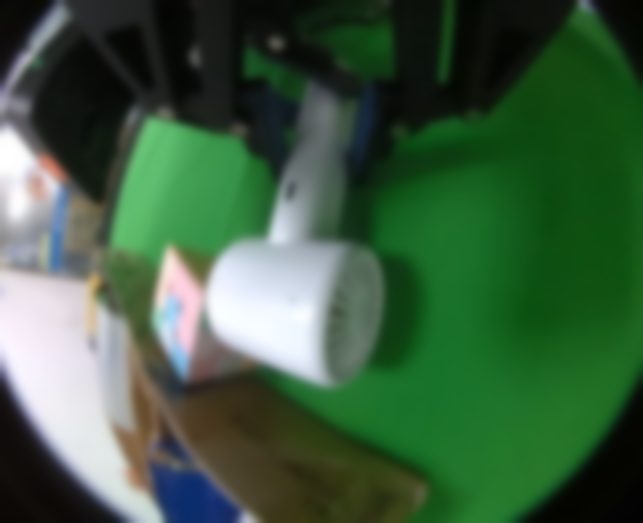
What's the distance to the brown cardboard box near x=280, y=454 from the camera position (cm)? 7.4 centimetres
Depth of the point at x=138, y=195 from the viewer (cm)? 36.6 centimetres
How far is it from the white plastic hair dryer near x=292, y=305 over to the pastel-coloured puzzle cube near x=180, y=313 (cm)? 6.9 centimetres
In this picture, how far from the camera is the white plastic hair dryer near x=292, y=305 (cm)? 6.8 centimetres
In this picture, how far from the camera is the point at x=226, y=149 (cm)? 19.6 centimetres
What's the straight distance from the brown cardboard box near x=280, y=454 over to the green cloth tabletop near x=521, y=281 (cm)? 11.6 centimetres
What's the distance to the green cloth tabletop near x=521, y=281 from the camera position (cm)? 7.0 centimetres
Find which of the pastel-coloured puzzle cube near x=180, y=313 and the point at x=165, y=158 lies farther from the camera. the point at x=165, y=158
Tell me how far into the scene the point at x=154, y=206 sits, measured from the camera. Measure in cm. 29.2 centimetres
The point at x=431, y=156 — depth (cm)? 9.9 centimetres
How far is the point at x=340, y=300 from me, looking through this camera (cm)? 6.9 centimetres
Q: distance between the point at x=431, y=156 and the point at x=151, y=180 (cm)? 40.7 centimetres
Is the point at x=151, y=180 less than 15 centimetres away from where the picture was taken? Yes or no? no
